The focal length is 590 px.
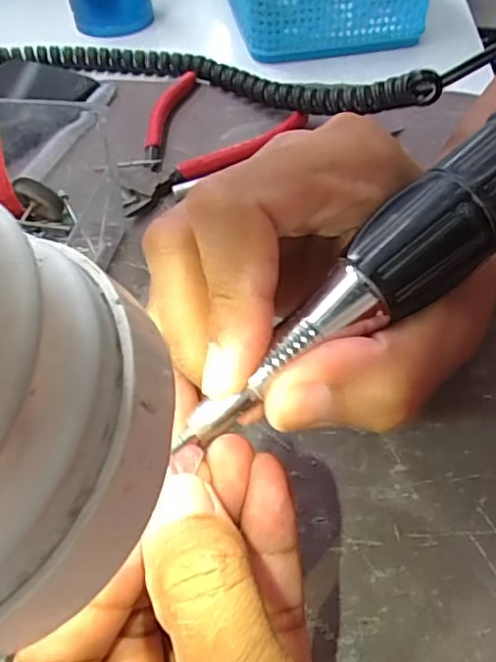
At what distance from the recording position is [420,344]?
137 mm

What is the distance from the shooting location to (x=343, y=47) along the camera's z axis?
1.286 feet

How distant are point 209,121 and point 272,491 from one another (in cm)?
26.2

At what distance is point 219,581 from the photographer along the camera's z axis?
114mm

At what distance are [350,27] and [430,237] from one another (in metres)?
0.311

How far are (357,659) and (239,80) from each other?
0.313m

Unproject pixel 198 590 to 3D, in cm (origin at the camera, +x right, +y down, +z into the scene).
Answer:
(-0.9, 4.8, 11.2)

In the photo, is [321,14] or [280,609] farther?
[321,14]

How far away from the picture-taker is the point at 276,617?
0.144 meters

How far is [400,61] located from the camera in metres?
0.404

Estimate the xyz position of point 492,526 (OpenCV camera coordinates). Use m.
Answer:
(0.079, 0.063, 0.188)

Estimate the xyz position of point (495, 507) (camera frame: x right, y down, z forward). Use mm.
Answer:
(82, 58, 192)

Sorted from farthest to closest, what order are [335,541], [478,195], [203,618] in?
1. [335,541]
2. [478,195]
3. [203,618]

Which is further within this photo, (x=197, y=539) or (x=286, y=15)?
(x=286, y=15)

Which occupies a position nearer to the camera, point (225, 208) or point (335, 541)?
point (225, 208)

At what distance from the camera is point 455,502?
194 mm

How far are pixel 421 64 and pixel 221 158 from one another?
19.8cm

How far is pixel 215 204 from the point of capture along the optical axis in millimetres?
128

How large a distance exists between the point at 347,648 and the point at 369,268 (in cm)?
11.0

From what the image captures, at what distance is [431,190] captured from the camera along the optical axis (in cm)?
13.7

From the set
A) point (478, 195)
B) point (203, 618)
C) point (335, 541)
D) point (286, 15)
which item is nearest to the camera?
point (203, 618)

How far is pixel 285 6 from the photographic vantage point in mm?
369

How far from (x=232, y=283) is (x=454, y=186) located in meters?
0.058
